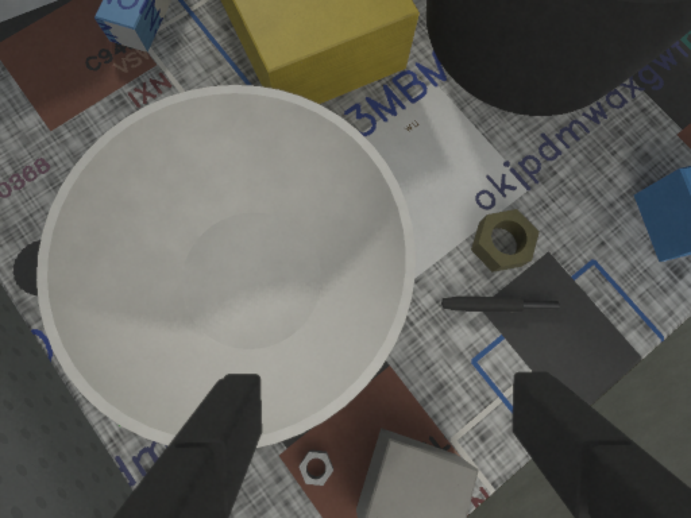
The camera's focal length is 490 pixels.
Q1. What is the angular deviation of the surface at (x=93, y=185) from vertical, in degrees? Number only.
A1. 12

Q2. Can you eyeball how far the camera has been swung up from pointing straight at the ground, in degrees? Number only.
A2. 13

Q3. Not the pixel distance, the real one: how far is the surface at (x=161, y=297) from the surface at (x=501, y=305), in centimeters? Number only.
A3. 15.6

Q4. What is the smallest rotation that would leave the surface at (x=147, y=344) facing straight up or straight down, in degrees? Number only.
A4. 50

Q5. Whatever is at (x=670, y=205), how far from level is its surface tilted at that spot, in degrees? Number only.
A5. 90

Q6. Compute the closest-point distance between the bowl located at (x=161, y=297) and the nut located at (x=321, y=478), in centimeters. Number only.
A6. 3.0

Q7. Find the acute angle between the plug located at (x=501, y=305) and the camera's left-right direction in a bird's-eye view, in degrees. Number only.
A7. 1

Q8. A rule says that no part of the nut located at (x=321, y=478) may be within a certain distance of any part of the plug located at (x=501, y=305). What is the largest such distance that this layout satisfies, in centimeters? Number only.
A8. 8.4

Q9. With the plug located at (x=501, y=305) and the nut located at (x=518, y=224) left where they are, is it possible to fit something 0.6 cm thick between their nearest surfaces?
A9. Yep

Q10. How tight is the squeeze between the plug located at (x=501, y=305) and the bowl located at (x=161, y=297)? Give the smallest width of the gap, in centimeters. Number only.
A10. 3.8

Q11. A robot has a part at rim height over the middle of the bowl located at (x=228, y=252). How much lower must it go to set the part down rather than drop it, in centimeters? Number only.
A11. 5.2

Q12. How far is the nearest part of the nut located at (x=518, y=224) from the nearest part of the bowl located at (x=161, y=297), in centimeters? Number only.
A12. 4.8

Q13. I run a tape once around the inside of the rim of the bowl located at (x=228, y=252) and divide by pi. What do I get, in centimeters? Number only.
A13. 13.0

